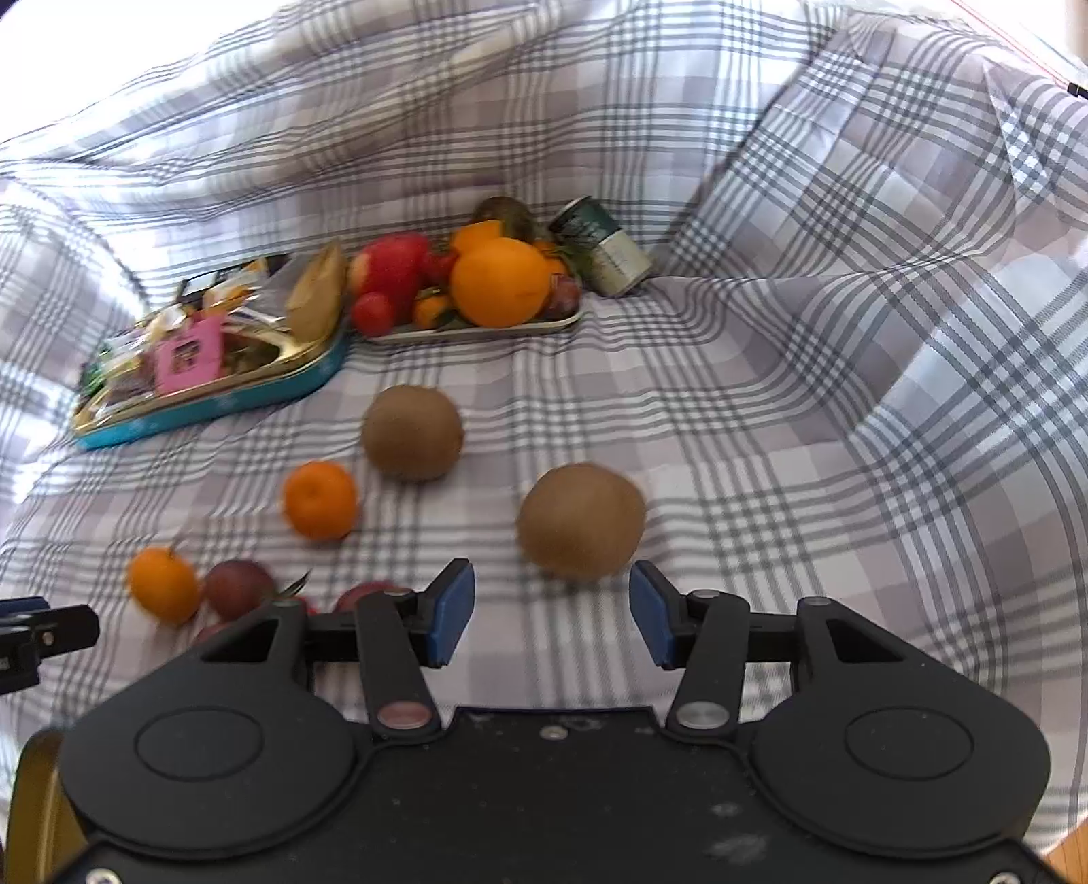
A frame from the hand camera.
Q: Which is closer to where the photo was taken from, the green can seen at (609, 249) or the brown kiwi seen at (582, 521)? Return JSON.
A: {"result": "brown kiwi"}
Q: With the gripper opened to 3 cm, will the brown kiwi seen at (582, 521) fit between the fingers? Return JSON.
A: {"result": false}
